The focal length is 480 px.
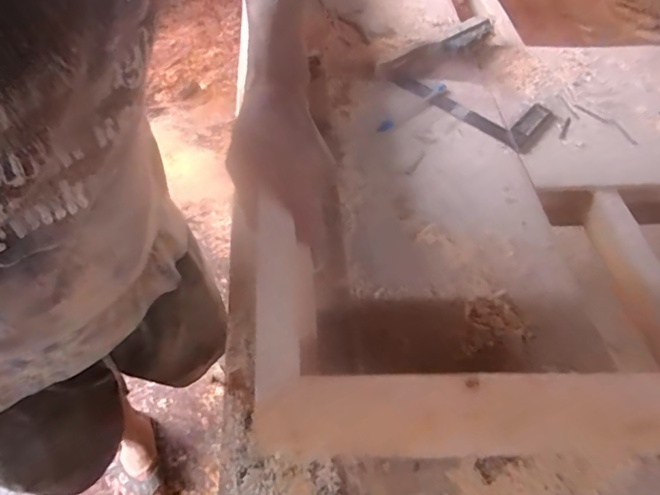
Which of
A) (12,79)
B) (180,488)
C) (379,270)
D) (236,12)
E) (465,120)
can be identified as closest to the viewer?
(12,79)

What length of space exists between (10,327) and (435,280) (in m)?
0.385

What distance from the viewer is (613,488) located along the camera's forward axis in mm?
412

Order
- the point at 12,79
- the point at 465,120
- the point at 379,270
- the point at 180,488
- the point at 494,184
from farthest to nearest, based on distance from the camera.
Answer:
the point at 180,488 > the point at 465,120 > the point at 494,184 > the point at 379,270 > the point at 12,79

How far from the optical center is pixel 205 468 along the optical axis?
3.645ft

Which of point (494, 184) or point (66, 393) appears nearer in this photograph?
point (66, 393)

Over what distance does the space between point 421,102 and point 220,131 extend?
1.335 meters

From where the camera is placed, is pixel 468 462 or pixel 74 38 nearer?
pixel 74 38

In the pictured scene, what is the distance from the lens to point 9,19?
0.189 m

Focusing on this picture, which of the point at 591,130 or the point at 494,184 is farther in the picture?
the point at 591,130

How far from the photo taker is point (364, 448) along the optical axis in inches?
14.63

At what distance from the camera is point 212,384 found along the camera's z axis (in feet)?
4.023

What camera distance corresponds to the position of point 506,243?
0.550 m

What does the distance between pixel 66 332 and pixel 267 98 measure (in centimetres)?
25.9

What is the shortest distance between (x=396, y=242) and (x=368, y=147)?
15.1cm

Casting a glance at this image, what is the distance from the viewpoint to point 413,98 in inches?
26.69

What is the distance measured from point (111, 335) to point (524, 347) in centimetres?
42.7

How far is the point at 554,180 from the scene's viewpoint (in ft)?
2.099

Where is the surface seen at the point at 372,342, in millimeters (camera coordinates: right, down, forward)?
(38, 87, 453)

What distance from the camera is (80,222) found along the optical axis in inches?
12.09

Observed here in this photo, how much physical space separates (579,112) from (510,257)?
0.304 metres

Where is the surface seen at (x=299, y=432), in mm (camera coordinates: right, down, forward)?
(-20, 118, 312)

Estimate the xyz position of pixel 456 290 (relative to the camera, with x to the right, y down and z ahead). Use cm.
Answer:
(13.1, 4.4, 51.1)
